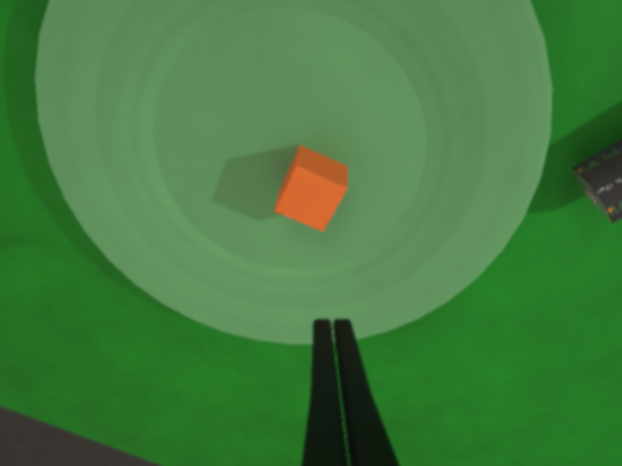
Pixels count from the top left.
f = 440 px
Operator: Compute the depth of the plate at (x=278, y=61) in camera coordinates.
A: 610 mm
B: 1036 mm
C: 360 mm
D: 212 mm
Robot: D
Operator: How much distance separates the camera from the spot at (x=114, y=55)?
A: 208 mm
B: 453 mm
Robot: A
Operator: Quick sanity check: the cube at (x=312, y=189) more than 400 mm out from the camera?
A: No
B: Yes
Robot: A
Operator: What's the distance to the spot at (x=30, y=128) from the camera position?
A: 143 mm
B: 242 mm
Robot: B
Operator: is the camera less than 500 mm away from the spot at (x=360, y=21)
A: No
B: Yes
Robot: B
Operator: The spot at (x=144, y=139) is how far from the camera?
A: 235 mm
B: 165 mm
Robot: A
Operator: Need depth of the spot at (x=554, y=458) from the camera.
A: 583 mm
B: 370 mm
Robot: B
